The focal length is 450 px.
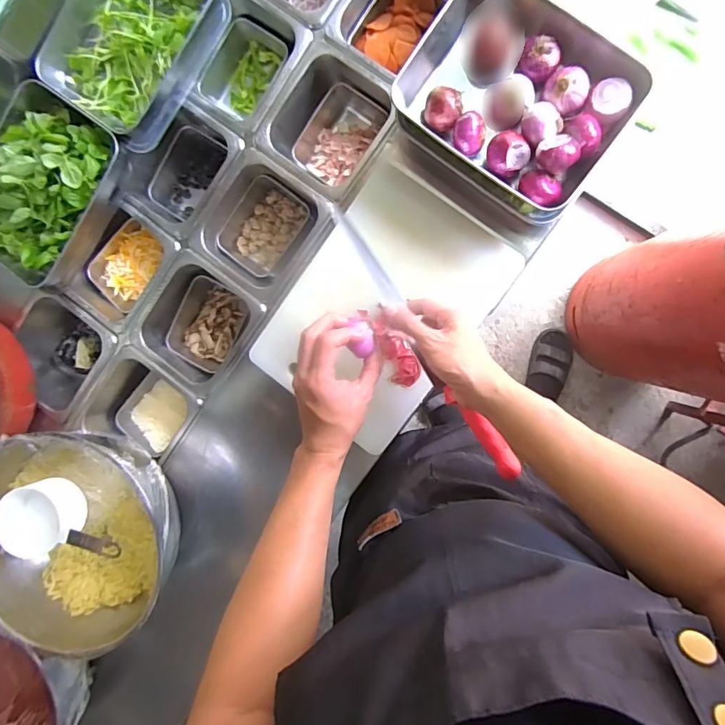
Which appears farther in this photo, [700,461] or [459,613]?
[700,461]

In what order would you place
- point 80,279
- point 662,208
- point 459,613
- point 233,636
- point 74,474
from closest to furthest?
point 459,613 < point 233,636 < point 74,474 < point 80,279 < point 662,208

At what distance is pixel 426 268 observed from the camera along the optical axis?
2.039ft

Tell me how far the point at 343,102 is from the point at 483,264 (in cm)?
33.6

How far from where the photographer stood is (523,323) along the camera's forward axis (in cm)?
136.8

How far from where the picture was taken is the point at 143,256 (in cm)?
76.1

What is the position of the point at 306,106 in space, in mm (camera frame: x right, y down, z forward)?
(-84, -390, 683)

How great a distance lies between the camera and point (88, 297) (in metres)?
0.73

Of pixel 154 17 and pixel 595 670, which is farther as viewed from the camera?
pixel 154 17

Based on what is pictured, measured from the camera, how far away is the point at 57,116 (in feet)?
2.20

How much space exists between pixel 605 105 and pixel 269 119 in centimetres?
44.0

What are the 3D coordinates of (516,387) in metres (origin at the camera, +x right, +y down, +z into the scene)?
(0.151, 0.024, 0.432)

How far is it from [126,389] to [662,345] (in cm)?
93.7

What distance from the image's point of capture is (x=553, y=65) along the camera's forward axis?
0.51 m

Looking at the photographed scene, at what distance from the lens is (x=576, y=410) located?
135.7cm

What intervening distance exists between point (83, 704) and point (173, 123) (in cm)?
87.6

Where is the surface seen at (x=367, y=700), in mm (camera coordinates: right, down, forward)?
(4, 184, 248)

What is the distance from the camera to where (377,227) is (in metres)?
0.63

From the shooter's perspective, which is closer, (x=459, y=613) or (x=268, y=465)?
(x=459, y=613)

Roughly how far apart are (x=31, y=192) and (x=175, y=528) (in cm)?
52.6

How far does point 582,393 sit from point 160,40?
1325 mm

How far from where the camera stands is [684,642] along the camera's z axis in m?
0.23

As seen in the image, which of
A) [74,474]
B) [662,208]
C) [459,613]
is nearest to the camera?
[459,613]
